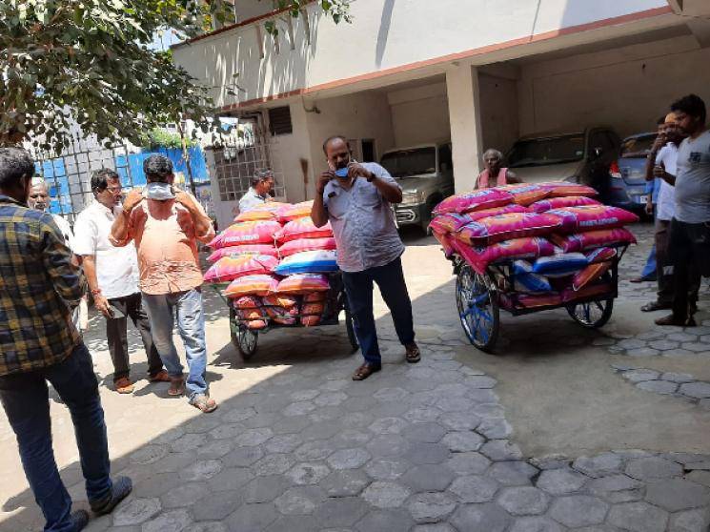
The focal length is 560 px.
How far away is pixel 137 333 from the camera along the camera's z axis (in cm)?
670

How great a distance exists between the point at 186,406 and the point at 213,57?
9.51 m

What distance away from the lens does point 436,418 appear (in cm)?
350

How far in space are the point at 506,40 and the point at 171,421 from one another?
713cm

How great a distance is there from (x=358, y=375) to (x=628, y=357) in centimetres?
197

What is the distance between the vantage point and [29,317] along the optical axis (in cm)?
253

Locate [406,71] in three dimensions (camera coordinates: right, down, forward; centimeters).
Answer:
(85, -323, 929)

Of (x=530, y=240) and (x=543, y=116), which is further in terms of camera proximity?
(x=543, y=116)

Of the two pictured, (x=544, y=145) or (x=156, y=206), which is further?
(x=544, y=145)

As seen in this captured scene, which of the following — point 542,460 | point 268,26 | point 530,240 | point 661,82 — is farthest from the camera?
point 661,82

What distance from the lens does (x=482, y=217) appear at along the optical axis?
431 centimetres

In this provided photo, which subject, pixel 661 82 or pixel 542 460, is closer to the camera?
pixel 542 460

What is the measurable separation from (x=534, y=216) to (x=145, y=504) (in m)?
3.14

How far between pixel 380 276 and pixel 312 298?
687mm

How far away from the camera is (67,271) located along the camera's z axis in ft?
8.28

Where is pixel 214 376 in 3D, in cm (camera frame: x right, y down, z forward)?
(-119, 94, 477)

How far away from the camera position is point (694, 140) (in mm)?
4008

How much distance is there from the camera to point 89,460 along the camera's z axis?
2887mm

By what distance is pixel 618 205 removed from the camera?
9.47 metres

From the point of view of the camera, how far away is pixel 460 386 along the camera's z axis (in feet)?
12.9

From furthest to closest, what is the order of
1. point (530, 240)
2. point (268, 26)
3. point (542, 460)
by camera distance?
point (268, 26), point (530, 240), point (542, 460)

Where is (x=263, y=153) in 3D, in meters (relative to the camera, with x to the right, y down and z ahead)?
(-2.06, -2.55, 12.65)

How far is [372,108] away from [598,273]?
10924 millimetres
